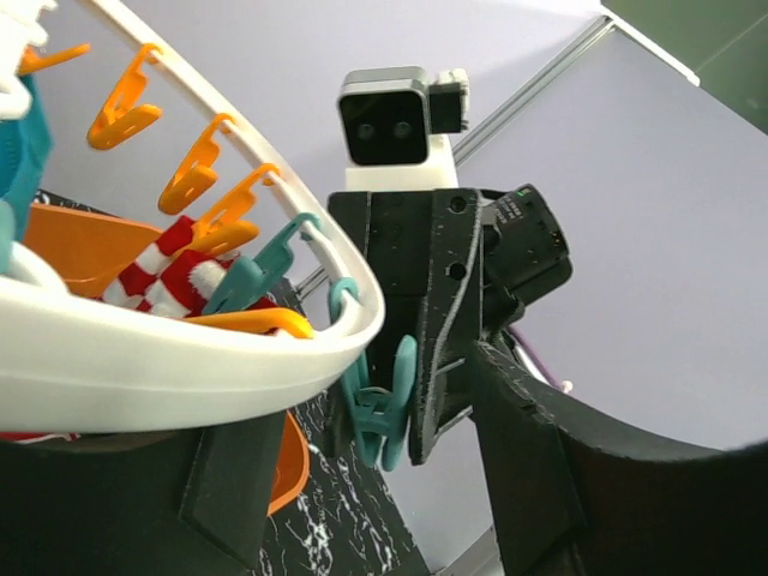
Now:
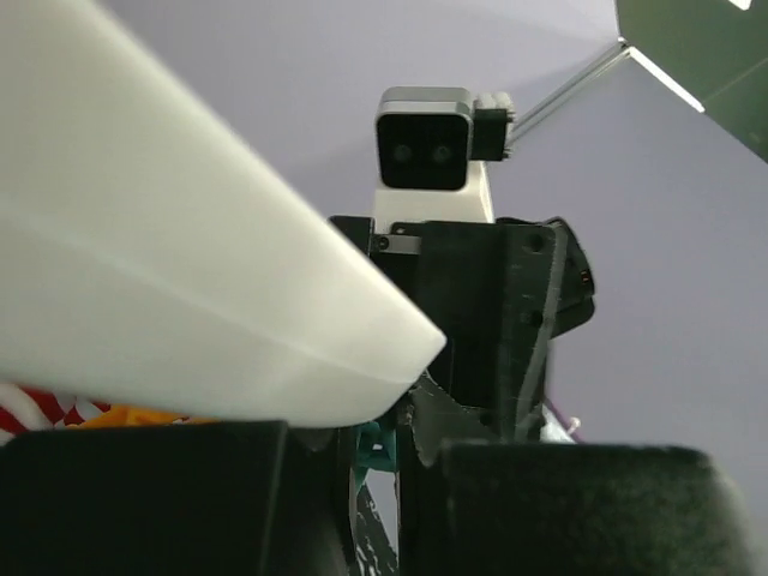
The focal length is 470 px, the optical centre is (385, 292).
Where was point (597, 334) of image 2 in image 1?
[596, 306]
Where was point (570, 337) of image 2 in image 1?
[570, 311]
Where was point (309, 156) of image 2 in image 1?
[302, 149]
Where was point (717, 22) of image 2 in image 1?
out of view
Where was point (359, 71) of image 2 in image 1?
[346, 61]
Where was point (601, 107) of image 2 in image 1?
[590, 81]
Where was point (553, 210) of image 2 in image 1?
[547, 187]
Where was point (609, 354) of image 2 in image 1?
[609, 325]
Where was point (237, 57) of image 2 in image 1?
[224, 54]
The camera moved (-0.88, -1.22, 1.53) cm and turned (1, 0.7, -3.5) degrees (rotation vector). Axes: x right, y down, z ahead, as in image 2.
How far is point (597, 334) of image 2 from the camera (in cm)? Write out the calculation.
Same point in image 1: (596, 306)
Lens distortion: small
With the camera's turn undone = (596, 306) rotated by (-1, -0.7, 3.5) degrees = (588, 327)
Disparity in x = 588 − 597 = -9 px, too small to triangulate
Depth ≈ 89.3 cm
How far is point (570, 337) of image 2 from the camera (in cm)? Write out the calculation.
Same point in image 1: (570, 311)
Lens distortion: small
With the camera's turn undone = (570, 311) rotated by (-1, -0.7, 3.5) degrees = (562, 330)
Disparity in x = 562 − 570 = -8 px, too small to triangulate
Depth ≈ 91.2 cm
